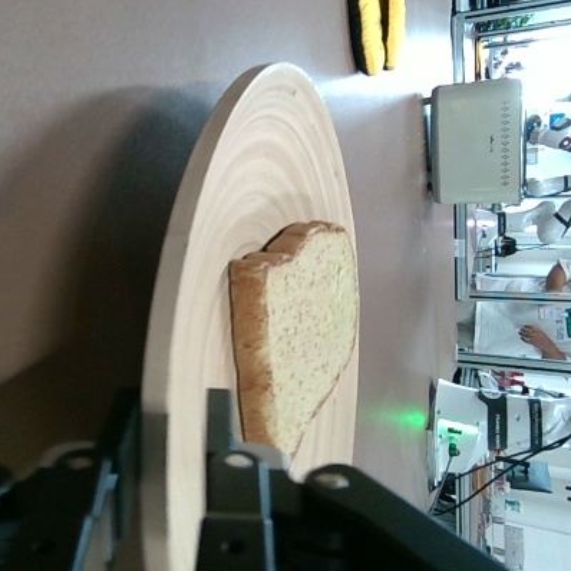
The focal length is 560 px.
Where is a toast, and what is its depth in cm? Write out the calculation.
Location: (299, 327)
Edge pixels: (288, 225), (302, 436)
Span in pixels = sqrt((302 - 288)^2 + (436 - 225)^2) = 211 px
True span ≈ 11.3 cm
Distance from the camera = focal length * true span / span in pixels = 560 * 11.3 / 211 = 30.0 cm
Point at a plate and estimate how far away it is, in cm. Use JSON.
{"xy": [248, 170], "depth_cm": 25.4}
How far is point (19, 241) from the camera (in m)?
0.176
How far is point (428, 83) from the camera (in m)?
1.161
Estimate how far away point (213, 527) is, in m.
0.091
